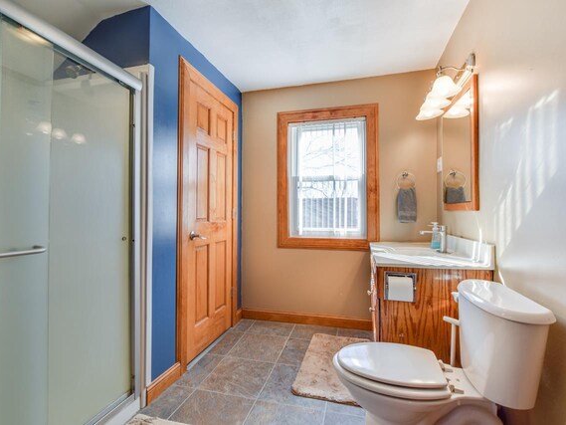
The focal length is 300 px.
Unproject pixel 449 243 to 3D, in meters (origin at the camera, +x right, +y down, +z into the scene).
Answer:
(1.18, 0.22, 2.14)

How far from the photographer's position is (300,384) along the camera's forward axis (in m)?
1.88

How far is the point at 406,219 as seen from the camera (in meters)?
2.62

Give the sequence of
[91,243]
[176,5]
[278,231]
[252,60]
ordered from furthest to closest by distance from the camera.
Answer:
1. [278,231]
2. [252,60]
3. [176,5]
4. [91,243]

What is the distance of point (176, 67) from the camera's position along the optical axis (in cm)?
200

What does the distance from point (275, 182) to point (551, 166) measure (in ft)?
7.18

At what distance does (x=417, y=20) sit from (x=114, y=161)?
2048 mm

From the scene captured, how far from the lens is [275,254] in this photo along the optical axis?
297 cm

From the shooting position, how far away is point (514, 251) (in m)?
1.28

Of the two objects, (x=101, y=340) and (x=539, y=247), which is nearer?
(x=539, y=247)

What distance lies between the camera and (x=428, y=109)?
2.09m

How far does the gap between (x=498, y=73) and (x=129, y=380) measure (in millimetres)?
2472

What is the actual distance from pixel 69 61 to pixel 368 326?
2817 mm

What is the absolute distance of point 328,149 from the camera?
9.43 feet

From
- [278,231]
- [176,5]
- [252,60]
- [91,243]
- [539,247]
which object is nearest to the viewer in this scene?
[539,247]

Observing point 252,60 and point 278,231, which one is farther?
point 278,231

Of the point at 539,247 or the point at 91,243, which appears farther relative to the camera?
the point at 91,243

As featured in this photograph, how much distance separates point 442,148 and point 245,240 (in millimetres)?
1944

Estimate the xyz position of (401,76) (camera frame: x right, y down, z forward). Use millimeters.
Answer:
(1057, -1218, 2675)

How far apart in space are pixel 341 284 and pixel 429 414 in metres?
1.67

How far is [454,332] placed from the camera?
1.36m

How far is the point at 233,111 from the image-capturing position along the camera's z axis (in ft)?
9.32

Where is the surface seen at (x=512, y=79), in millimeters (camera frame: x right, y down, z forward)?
(992, -576, 1297)
